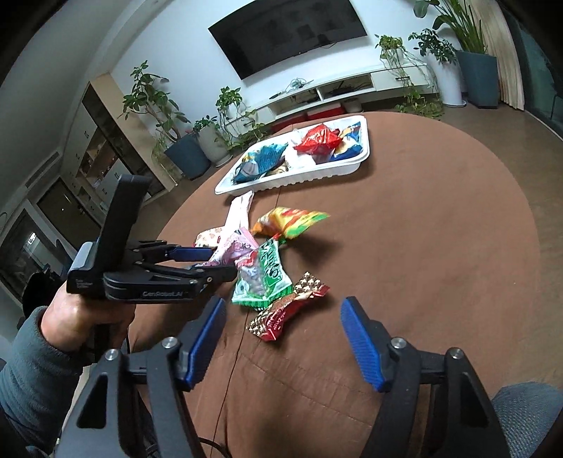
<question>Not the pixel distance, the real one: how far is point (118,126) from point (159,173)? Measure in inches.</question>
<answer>My estimate is 40.1 inches.</answer>
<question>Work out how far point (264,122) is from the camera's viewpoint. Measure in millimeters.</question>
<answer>Around 1899 millimeters.</answer>
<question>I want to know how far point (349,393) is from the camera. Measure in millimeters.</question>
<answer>110 millimeters or so.</answer>
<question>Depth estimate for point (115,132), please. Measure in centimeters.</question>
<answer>Estimated at 212.8 centimeters.</answer>
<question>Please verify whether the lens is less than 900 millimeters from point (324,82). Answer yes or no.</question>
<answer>No</answer>
